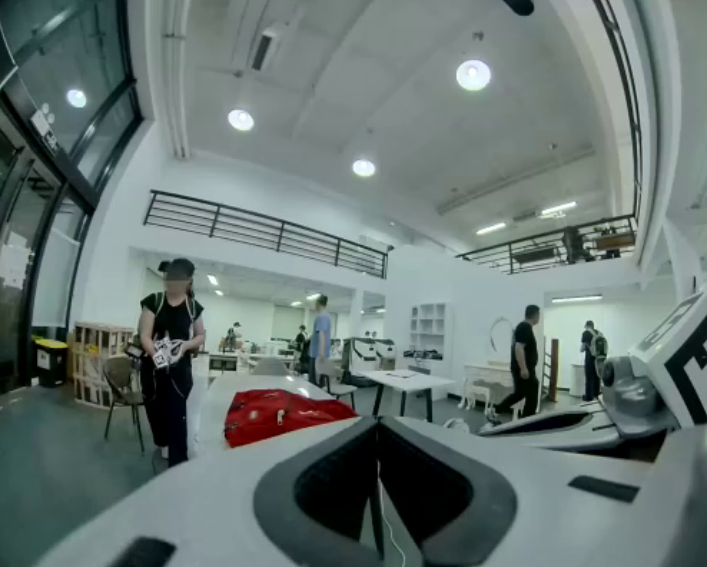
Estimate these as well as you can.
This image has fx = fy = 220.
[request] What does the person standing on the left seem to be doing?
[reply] They seem to be holding or operating a white handheld device with both hands.
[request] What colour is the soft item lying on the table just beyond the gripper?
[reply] Red
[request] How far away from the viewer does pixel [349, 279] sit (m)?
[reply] about 5.36 m
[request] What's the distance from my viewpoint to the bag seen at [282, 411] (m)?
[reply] about 0.55 m
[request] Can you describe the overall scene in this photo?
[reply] This is a large, bright indoor space with white walls, a high ceiling with hanging lamps and an upper level behind black railings. Several people are standing or walking among tables and chairs. Dark gripper jaws are visible at the bottom of the view.
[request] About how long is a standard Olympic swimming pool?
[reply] 50 metres
